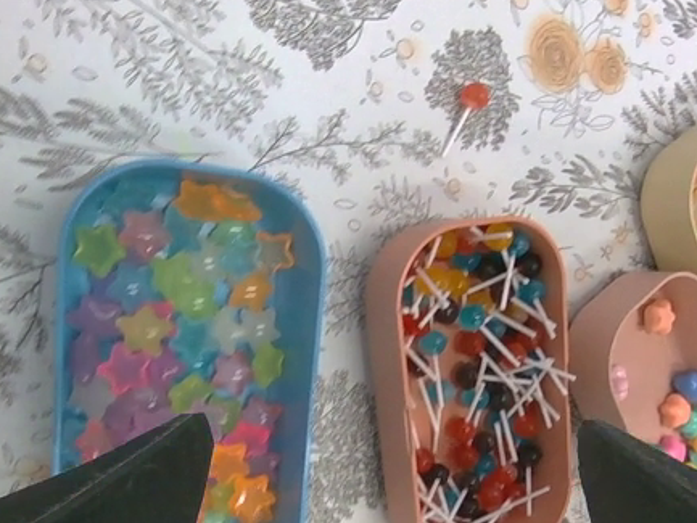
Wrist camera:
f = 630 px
How far left/right must the TCP travel to sit in line with the blue tray at pixel x=140, y=184? No need to be exact. Tell me briefly.
Answer: It comes to 0.10m to the left.
In the approach direction, what's the distance between the fingertips and the beige tray at pixel x=665, y=203? No need to be exact. Tell me briefly.
Answer: 0.23m forward.
Which side of the fingers is the beige tray at pixel x=665, y=203 on, and how far over? No need to be exact. Tell me briefly.
Answer: Around 0.16m to the right.
How far forward along the tool axis does the blue tray at pixel x=140, y=184 sit relative to the gripper's fingertips? No need to be exact. Tell me briefly.
Answer: Approx. 0.13m.
